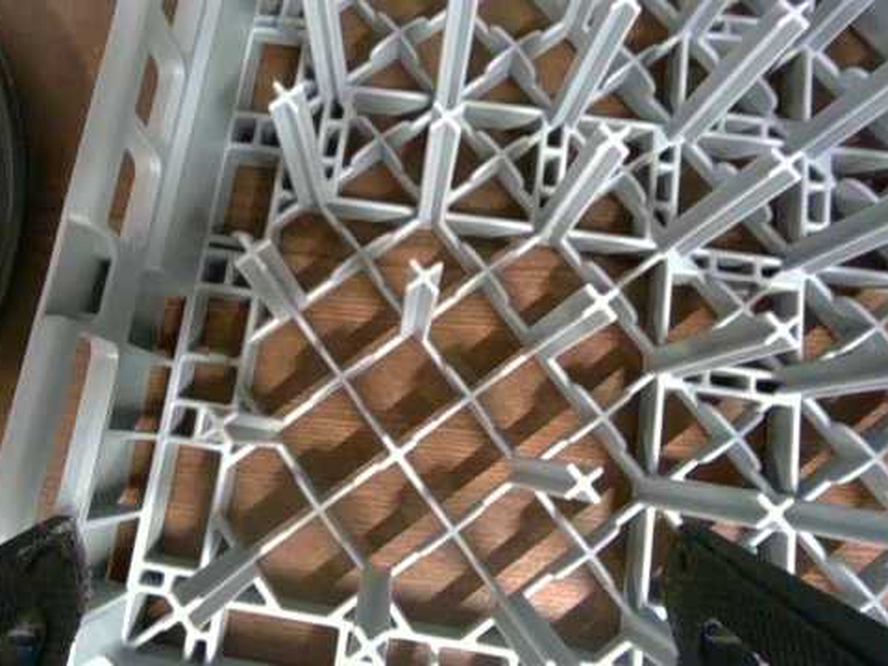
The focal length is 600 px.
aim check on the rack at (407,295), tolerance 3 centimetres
Yes
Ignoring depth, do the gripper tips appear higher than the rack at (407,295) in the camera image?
No.
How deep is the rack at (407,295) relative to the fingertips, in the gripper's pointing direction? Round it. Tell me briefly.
The gripper's remaining advance to be level with the rack at (407,295) is 10 centimetres.
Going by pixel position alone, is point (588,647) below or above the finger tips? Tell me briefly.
In the shot, point (588,647) is below the finger tips.
